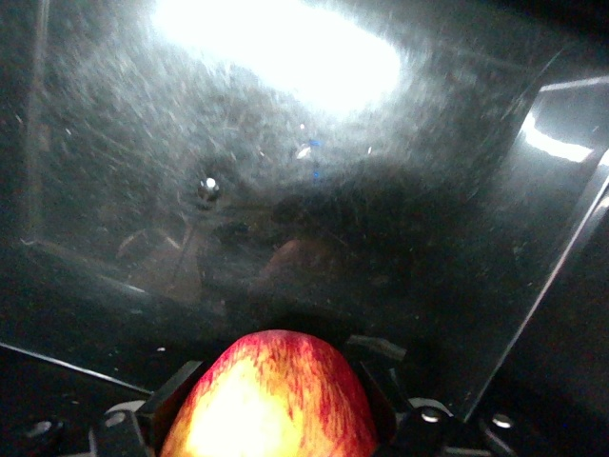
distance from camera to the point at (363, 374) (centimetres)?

14.4

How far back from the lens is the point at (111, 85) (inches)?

5.6

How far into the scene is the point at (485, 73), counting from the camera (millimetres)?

136

